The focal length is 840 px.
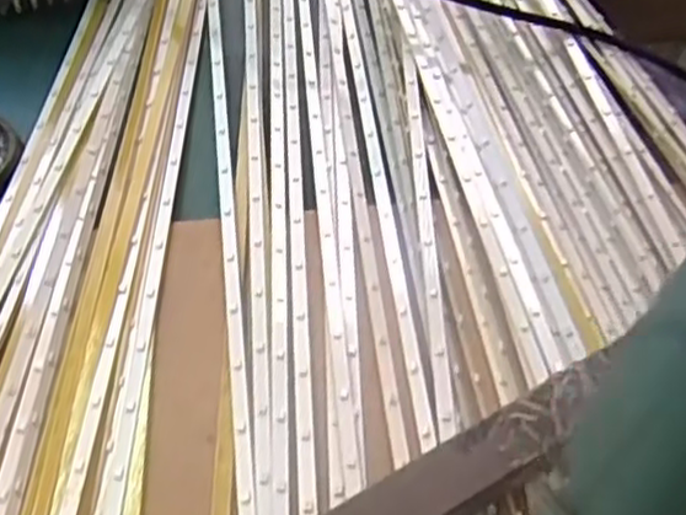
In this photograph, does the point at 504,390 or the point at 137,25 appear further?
the point at 137,25

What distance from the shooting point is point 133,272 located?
0.337 meters

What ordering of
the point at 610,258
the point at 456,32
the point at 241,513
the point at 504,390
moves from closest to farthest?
the point at 241,513
the point at 504,390
the point at 610,258
the point at 456,32

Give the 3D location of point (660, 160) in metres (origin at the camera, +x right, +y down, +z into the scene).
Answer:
(0.136, -0.043, 0.373)

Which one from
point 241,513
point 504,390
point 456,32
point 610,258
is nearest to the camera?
point 241,513

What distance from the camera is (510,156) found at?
0.376m

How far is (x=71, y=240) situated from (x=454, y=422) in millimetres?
173

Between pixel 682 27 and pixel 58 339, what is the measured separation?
1102 millimetres

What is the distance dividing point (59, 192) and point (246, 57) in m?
0.124

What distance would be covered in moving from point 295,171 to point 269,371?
102mm

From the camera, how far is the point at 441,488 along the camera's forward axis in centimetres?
27.0

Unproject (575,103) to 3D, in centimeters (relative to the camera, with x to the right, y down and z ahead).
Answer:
(10.7, -7.2, 39.4)

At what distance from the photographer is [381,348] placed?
1.054 ft

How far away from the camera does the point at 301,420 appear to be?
0.301 m

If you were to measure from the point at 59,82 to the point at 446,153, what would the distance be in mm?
200

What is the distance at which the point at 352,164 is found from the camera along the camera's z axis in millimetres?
377

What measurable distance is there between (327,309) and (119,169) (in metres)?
0.119

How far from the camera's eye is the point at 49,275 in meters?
0.336

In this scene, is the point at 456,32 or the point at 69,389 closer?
the point at 69,389

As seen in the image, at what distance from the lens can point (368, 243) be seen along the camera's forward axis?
352 millimetres

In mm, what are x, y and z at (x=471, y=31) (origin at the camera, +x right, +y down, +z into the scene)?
(66, -117, 432)

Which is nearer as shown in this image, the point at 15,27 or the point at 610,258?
the point at 610,258

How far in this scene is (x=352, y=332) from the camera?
1.062 feet
